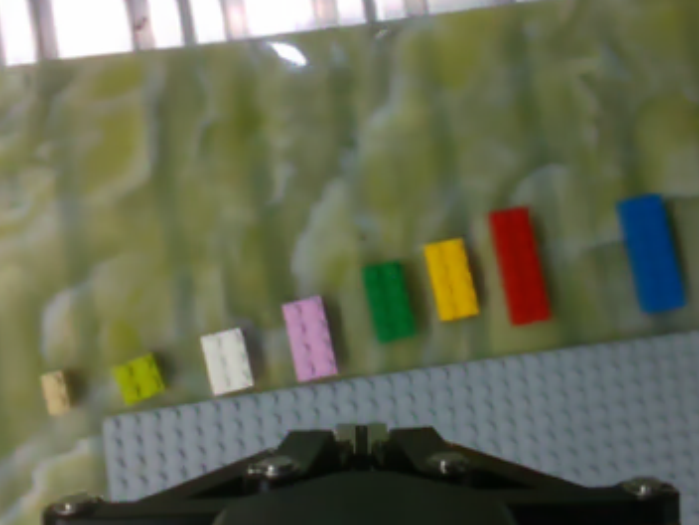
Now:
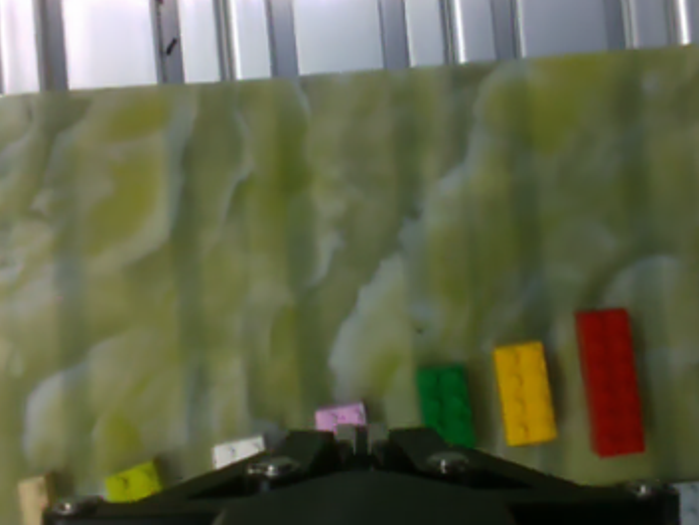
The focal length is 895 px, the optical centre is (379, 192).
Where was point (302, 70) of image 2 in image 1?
[251, 34]
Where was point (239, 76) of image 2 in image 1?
[199, 41]
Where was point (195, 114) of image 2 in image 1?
[165, 74]
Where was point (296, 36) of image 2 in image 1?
[245, 10]
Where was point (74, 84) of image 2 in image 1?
[63, 55]
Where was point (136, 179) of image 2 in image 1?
[120, 130]
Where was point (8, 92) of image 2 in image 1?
[10, 64]
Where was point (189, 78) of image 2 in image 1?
[158, 45]
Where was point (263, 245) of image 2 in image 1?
[228, 177]
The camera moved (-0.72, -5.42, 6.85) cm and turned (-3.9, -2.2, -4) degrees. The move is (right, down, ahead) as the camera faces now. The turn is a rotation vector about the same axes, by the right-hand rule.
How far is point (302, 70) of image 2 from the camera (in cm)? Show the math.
Same point in image 1: (251, 34)
Lens distortion: small
Corrected for the turn = (251, 34) rotated by (3.9, 2.2, 4) degrees = (298, -36)
Shift in y = -36 - 70 = -106 px
Pixels from centre = -36 - 192 = -228 px
Depth = (focal length · move down - pixels from centre · move ahead) / shift = (895 · (-5.42) - (-228) · 6.85) / (-106) = (-4850.9 - (-1561.8)) / (-106) = -3289.1 / (-106) = 31.0 cm
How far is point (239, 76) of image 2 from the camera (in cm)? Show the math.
Same point in image 1: (199, 41)
Lens distortion: small
Corrected for the turn = (199, 41) rotated by (3.9, 2.2, 4) degrees = (245, -32)
Shift in y = -32 - 76 = -108 px
Pixels from centre = -32 - 192 = -224 px
Depth = (focal length · move down - pixels from centre · move ahead) / shift = (895 · (-5.42) - (-224) · 6.85) / (-108) = (-4850.9 - (-1534.4)) / (-108) = -3316.5 / (-108) = 30.7 cm
